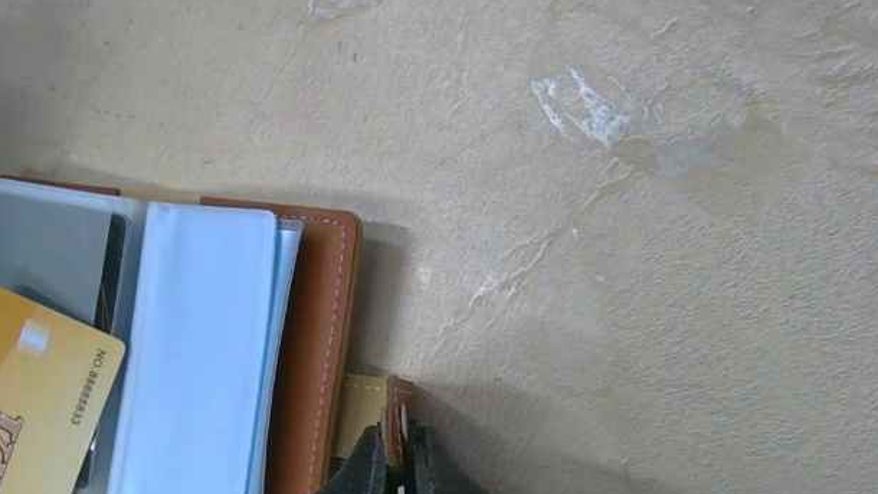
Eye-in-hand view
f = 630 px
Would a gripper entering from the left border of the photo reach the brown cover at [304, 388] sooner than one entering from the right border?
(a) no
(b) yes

(b) yes

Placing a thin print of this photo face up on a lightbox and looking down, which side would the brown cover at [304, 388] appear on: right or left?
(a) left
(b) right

(a) left

